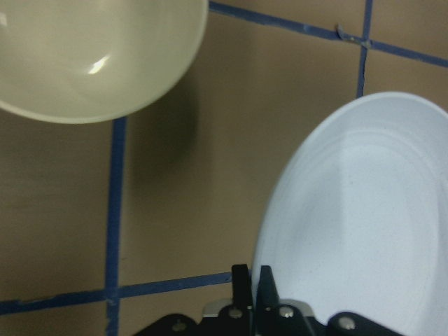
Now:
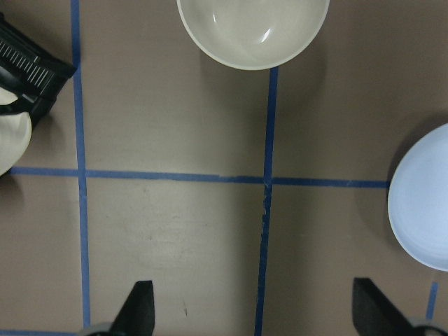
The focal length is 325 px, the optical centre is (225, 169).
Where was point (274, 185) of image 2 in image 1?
[122, 300]
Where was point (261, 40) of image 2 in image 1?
[98, 68]
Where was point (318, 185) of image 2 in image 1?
[190, 288]
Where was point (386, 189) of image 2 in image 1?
hidden
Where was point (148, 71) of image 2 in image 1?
out of view
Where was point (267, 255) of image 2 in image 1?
out of view
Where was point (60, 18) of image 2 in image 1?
out of view
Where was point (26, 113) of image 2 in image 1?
out of view
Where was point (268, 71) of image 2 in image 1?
[109, 119]
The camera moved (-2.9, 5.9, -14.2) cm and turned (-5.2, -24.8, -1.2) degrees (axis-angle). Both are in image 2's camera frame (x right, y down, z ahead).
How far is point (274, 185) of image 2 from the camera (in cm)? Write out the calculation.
Same point in image 1: (122, 300)
Lens distortion: small
Corrected for the turn = (122, 300) rotated by (5.2, 24.8, 1.2) degrees = (265, 261)
Disparity in y = 261 - 185 = 76 px
Pixels from centre = 261 - 169 = 92 px
Depth = (focal length × move down - pixels from centre × move ahead) / disparity = (325 × 5.9 - 92 × (-14.2)) / 76 = (1917.5 - (-1306.4)) / 76 = 3223.9 / 76 = 42.4 cm
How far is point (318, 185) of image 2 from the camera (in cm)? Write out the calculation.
Same point in image 1: (190, 288)
Lens distortion: small
Corrected for the turn = (190, 288) rotated by (5.2, 24.8, 1.2) degrees = (331, 261)
Disparity in y = 261 - 185 = 76 px
Pixels from centre = 261 - 169 = 92 px
Depth = (focal length × move down - pixels from centre × move ahead) / disparity = (325 × 5.9 - 92 × (-14.2)) / 76 = (1917.5 - (-1306.4)) / 76 = 3223.9 / 76 = 42.4 cm
